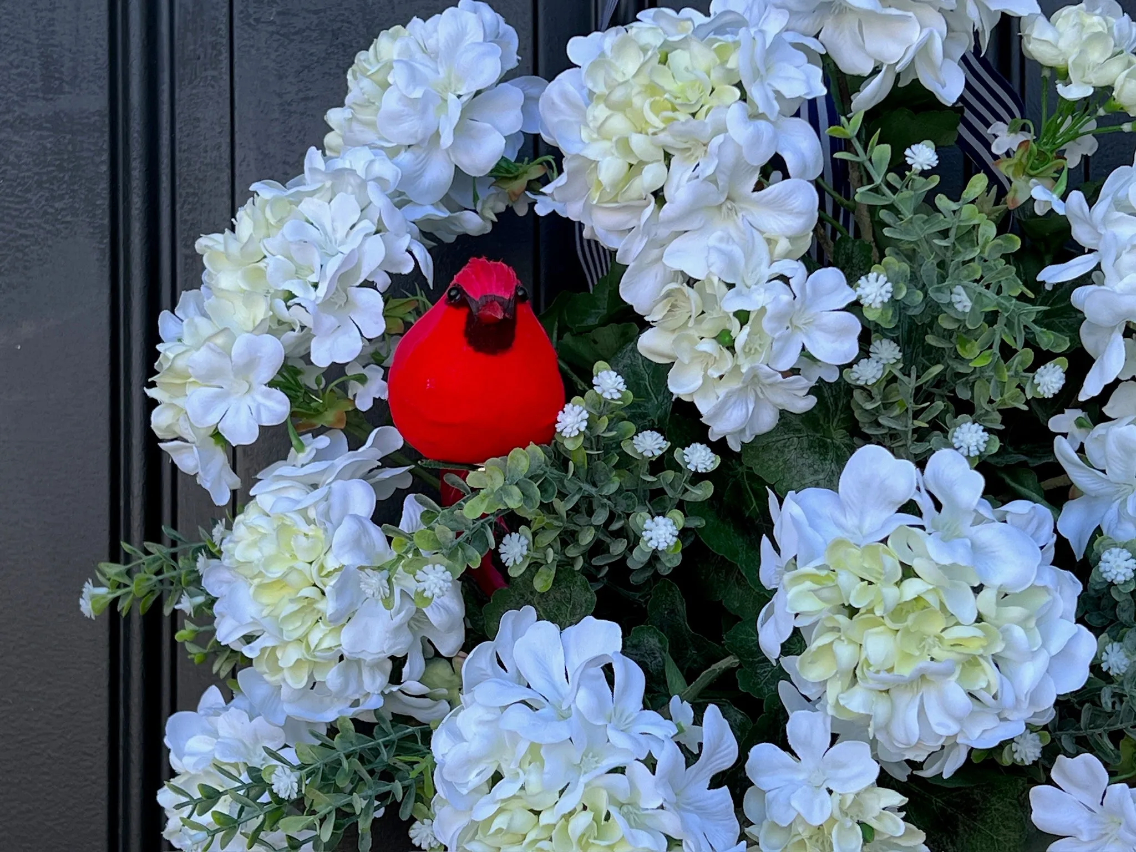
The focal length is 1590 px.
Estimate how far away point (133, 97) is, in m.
1.091
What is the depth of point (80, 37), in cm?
109.5
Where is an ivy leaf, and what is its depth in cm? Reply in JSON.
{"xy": [544, 603], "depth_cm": 79.1}
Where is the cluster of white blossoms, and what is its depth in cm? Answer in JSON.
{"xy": [279, 305], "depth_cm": 79.4}
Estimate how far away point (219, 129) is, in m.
1.086
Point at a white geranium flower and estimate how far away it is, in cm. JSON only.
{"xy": [951, 611], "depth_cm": 66.0}
